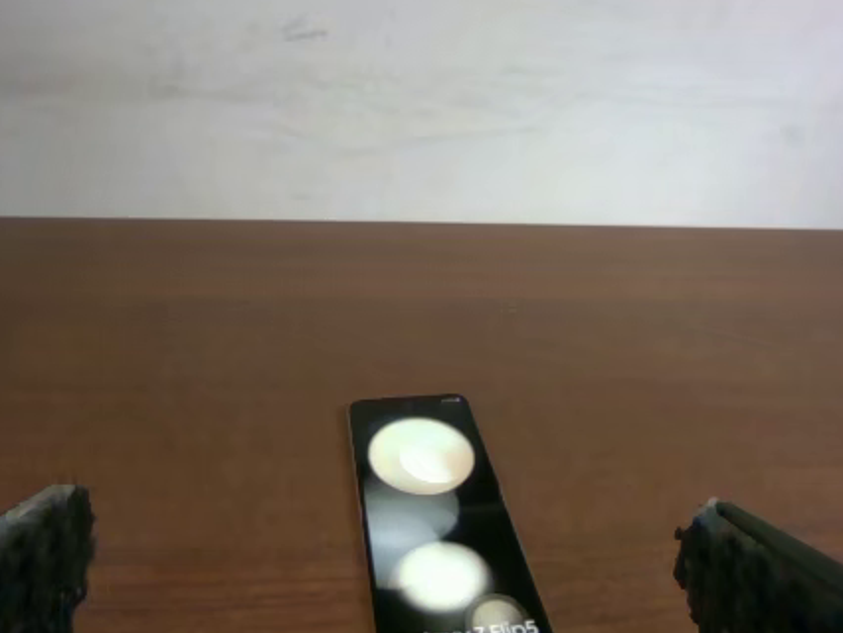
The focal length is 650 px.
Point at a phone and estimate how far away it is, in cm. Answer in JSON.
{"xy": [460, 608], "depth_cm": 26.2}
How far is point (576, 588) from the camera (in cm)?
27.9
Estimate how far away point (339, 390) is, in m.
0.393
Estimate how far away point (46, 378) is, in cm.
39.3
